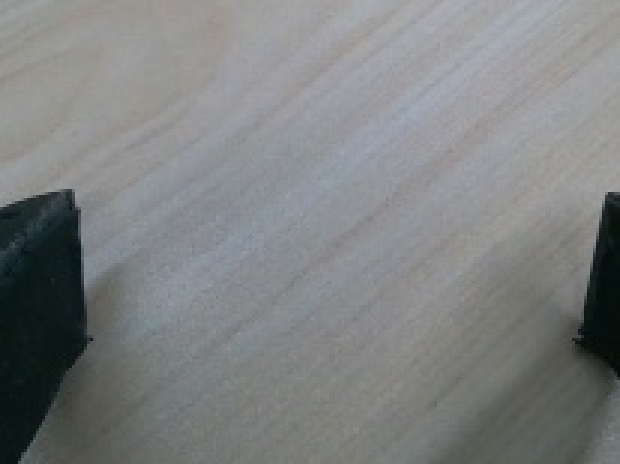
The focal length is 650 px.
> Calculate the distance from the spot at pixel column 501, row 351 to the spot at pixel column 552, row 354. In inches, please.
0.3 in.
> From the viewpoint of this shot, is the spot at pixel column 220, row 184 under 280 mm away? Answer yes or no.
Yes.
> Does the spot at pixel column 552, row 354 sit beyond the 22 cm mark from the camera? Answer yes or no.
No.
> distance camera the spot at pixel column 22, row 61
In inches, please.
4.9 in.
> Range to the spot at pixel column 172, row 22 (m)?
0.130 m.
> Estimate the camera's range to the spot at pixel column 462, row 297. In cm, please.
11.0 cm.
